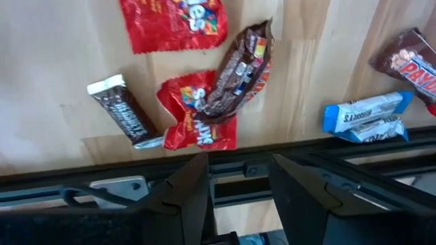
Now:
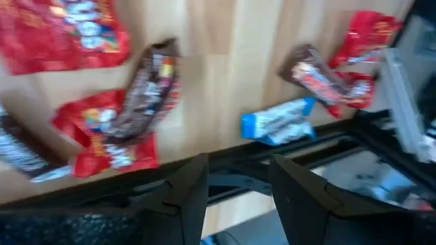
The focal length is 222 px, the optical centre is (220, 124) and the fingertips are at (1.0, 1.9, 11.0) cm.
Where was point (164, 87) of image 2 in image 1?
[255, 67]
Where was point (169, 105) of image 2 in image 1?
[258, 86]
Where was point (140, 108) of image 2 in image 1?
[230, 88]
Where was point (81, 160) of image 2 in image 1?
[172, 133]
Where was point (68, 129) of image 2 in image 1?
[168, 103]
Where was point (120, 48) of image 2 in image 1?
[219, 30]
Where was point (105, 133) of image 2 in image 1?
[197, 109]
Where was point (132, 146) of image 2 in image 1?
[215, 125]
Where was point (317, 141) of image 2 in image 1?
[408, 146]
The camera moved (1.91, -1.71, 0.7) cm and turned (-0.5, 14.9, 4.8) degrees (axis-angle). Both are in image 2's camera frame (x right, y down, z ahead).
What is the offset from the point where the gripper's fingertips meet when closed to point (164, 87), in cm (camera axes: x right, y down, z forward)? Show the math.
Match in image 1: (255, 67)
Lens distortion: small
With the camera's turn undone = (255, 67) rotated by (0.5, -14.9, -4.8) degrees = (192, 65)
Shift in x = 192 - 164 = 28 px
Pixels from centre = 192 - 220 = -28 px
Depth = (focal length × move right - pixels from centre × move ahead) / shift = (222 × 1.91 - (-28) × 0.7) / 28 = (424.02 - (-19.6)) / 28 = 443.62 / 28 = 15.8 cm
Right of the camera = (x - centre x) × depth / focal length = (164 - 220) × 15.8 / 222 = -4.0 cm
Down from the camera = (y - centre y) × depth / focal length = (87 - 124) × 15.8 / 222 = -2.6 cm
From the fingertips = (right, down, depth) - fingertips = (-4.0, -2.6, 15.8) - (1.0, 1.9, 11.0) = (-5.0, -4.5, 4.8) cm
Would the fingertips close on that exact spot? no
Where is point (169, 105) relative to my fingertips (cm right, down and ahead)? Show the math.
Match in image 1: (258, 86)
Lens distortion: small
With the camera's turn undone = (258, 86) rotated by (0.5, -14.9, -4.8) degrees = (197, 84)
Shift in x = 197 - 169 = 28 px
Pixels from centre = 197 - 220 = -23 px
Depth = (focal length × move right - pixels from centre × move ahead) / shift = (222 × 1.91 - (-23) × 0.7) / 28 = (424.02 - (-16.1)) / 28 = 440.12 / 28 = 15.7 cm
Right of the camera = (x - centre x) × depth / focal length = (169 - 220) × 15.7 / 222 = -3.6 cm
Down from the camera = (y - centre y) × depth / focal length = (105 - 124) × 15.7 / 222 = -1.3 cm
From the fingertips = (right, down, depth) - fingertips = (-3.6, -1.3, 15.7) - (1.0, 1.9, 11.0) = (-4.6, -3.2, 4.7) cm
Would the fingertips close on that exact spot? no
